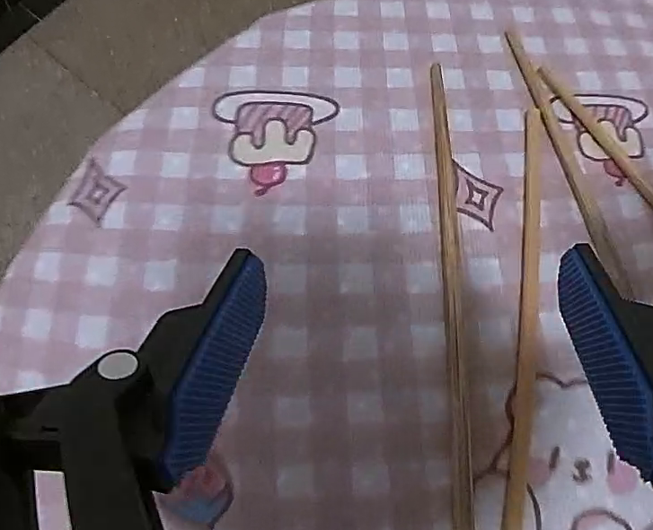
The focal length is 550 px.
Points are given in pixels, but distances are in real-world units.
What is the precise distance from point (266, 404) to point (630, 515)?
0.435 feet

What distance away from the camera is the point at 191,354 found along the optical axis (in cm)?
9.2

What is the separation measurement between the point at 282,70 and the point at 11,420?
0.202 meters

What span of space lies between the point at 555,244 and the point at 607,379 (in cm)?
12.9

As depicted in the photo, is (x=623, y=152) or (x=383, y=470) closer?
(x=383, y=470)

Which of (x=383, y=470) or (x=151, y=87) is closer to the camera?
(x=383, y=470)

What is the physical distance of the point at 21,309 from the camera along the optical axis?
193 mm

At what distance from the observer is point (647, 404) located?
0.072 meters

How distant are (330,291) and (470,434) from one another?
0.070m

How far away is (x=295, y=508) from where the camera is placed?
17.1 cm

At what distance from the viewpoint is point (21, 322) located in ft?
0.627

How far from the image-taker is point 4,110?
3.574 feet

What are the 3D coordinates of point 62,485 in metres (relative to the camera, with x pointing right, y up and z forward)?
(-0.092, -0.082, 0.168)

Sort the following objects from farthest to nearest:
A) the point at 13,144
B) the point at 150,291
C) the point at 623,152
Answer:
the point at 13,144
the point at 623,152
the point at 150,291

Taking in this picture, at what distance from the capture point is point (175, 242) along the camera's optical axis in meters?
0.207

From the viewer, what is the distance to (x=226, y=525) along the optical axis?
0.168 meters

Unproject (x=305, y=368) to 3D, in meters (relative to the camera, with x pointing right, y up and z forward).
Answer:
(-0.008, -0.036, 0.190)

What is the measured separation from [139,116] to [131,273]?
74 millimetres

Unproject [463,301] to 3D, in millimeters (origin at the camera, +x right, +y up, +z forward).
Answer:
(49, -14, 199)

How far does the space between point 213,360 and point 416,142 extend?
6.18 inches

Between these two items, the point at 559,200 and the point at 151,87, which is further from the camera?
the point at 151,87

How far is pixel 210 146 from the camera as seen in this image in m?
0.225

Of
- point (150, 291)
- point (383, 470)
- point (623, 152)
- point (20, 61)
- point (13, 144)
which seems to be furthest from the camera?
point (20, 61)
